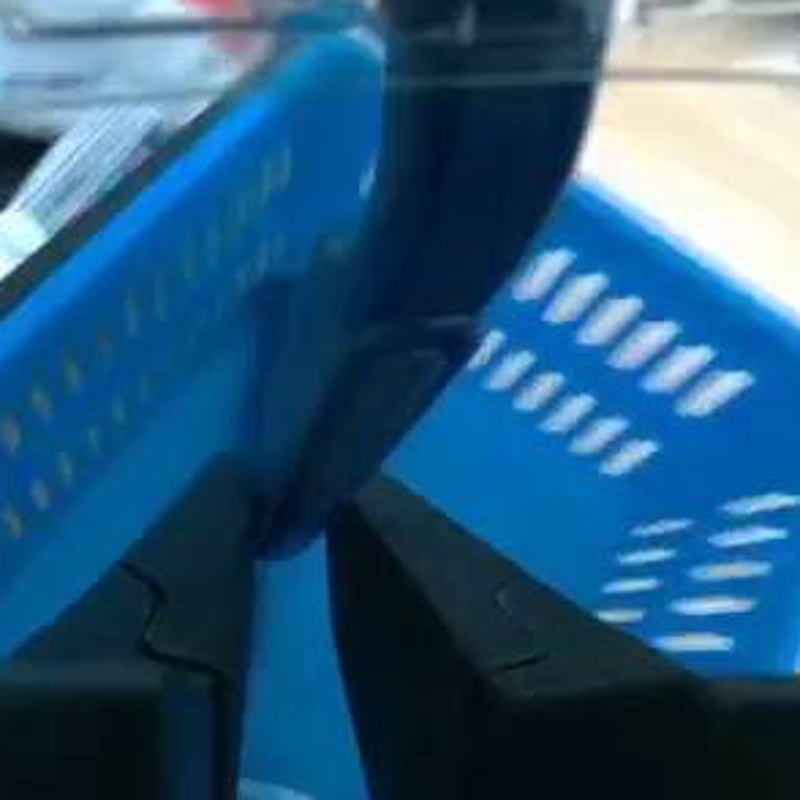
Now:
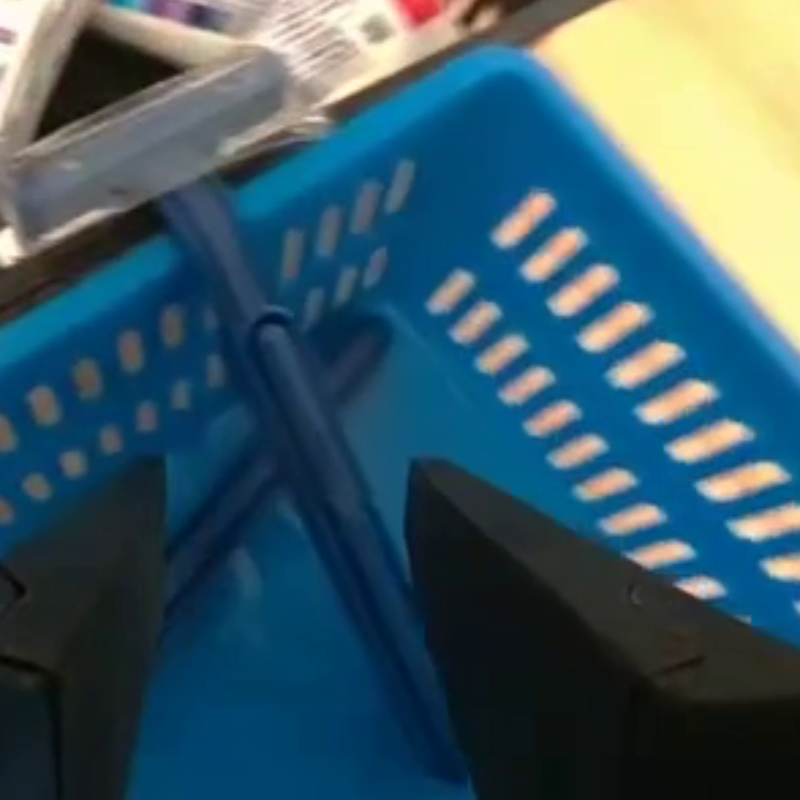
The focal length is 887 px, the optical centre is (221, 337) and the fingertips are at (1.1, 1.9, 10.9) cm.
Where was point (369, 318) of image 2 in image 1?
[283, 281]
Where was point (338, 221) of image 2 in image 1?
[229, 217]
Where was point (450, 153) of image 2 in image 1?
[308, 133]
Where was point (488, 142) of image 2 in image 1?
[335, 116]
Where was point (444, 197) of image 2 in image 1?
[313, 170]
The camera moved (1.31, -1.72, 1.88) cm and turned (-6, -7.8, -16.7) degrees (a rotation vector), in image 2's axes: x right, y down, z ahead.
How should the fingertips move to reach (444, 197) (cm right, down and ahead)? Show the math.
In image 1: (313, 170)
Lens distortion: small
Without the rotation = (313, 170) rotated by (6, 7.8, 16.7) degrees = (501, 120)
Shift in y = 120 - 197 = -77 px
Pixels from centre = 120 - 337 = -217 px
Depth = (focal length · move down - pixels from centre · move ahead) / shift = (887 · (-1.72) - (-217) · 1.88) / (-77) = (-1525.64 - (-407.96)) / (-77) = -1117.68 / (-77) = 14.5 cm
Right of the camera = (x - centre x) · depth / focal length = (444 - 221) · 14.5 / 887 = 3.6 cm
Down from the camera = (y - centre y) · depth / focal length = (197 - 337) · 14.5 / 887 = -2.3 cm
From the fingertips = (right, down, depth) - fingertips = (3.6, -2.3, 14.5) - (1.1, 1.9, 10.9) = (2.5, -4.2, 3.6) cm
Would the fingertips close on that exact spot? no
